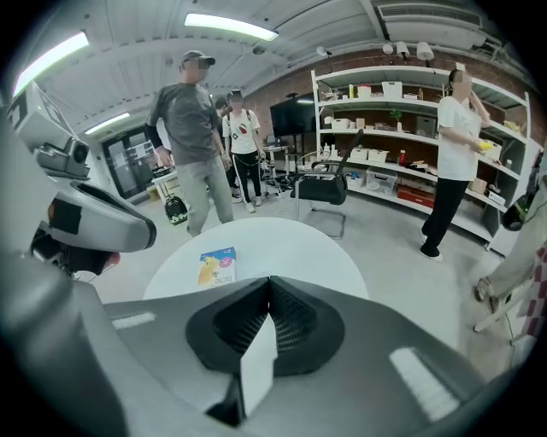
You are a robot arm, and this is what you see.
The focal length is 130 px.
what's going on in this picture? a gripper's view of a workshop-like room with a few people standing around, a round table with a colourful packet or booklet on it, and big shelves full of stuff along the wall.
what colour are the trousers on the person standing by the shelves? they're black.
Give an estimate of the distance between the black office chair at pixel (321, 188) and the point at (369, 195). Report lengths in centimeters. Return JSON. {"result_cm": 130.0}
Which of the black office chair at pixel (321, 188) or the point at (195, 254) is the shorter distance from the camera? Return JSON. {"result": "point at (195, 254)"}
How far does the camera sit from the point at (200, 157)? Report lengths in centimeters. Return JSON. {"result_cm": 82.4}
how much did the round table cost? can't tell from the photo
